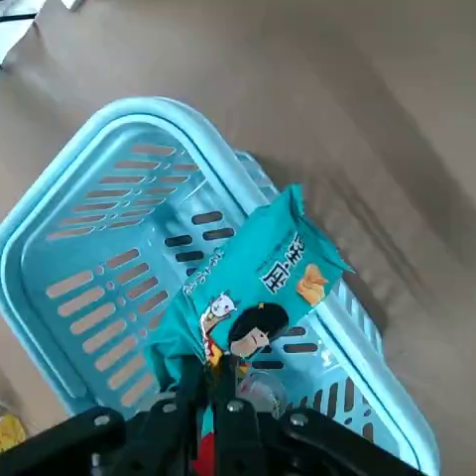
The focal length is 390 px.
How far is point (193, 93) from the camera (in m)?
0.400
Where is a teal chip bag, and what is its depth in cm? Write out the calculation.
Position in the image: (260, 282)
Opposite edges: (153, 368), (319, 230)
Size in pixels = √((319 − 153)² + (368 − 230)²) = 216 px
Actual size ≈ 8.7 cm
Distance from the camera = focal length × actual size ÷ size in pixels = 390 × 8.7 ÷ 216 = 15.7 cm
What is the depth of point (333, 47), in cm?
34.5
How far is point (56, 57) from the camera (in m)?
0.449
